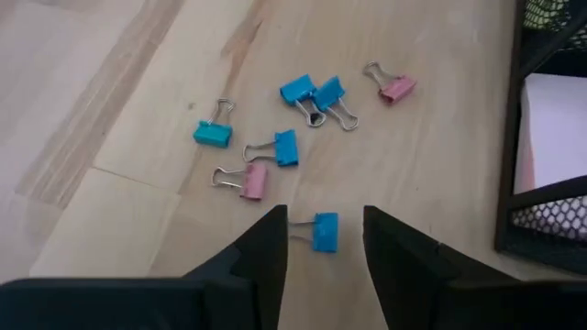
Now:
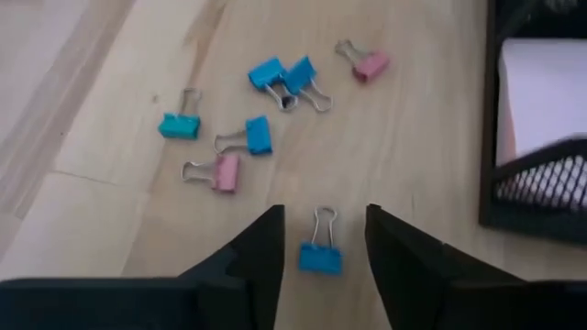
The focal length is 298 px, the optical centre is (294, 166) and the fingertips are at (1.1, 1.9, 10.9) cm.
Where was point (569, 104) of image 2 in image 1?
out of view
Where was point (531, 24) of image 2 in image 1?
[555, 62]
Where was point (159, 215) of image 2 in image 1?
[188, 217]
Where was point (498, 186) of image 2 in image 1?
[515, 215]
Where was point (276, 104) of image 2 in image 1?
[305, 119]
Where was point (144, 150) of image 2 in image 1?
[178, 154]
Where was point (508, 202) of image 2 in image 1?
[524, 230]
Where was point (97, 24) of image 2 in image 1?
[142, 33]
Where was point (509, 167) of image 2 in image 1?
[527, 196]
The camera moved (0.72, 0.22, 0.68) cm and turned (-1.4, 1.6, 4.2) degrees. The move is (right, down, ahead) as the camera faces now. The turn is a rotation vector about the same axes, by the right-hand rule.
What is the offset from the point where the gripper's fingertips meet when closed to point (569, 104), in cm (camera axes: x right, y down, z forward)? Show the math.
In image 1: out of view, so can't triangulate
Estimated depth: about 11.3 cm
Right of the camera = (x - centre x) * depth / focal length = (569 - 294) * 11.3 / 298 = 10.4 cm
Down from the camera = (y - centre y) * depth / focal length = (104 - 166) * 11.3 / 298 = -2.4 cm
From the fingertips = (right, down, depth) - fingertips = (10.4, -2.4, 11.3) - (1.1, 1.9, 10.9) = (9.3, -4.3, 0.4) cm
Between the fingers? no
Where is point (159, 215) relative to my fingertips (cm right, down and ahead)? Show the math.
In image 1: (188, 217)
Lens distortion: small
Corrected for the turn = (188, 217) rotated by (1.4, -1.6, -4.2) degrees = (183, 218)
Shift in x = 183 - 159 = 24 px
Pixels from centre = 183 - 294 = -111 px
Depth = (focal length * move right - pixels from centre * move ahead) / shift = (298 * 0.72 - (-111) * 0.68) / 24 = (214.56 - (-75.48)) / 24 = 290.04 / 24 = 12.1 cm
Right of the camera = (x - centre x) * depth / focal length = (159 - 294) * 12.1 / 298 = -5.5 cm
Down from the camera = (y - centre y) * depth / focal length = (215 - 166) * 12.1 / 298 = 2.0 cm
From the fingertips = (right, down, depth) - fingertips = (-5.5, 2.0, 12.1) - (1.1, 1.9, 10.9) = (-6.6, 0.1, 1.2) cm
Between the fingers? no
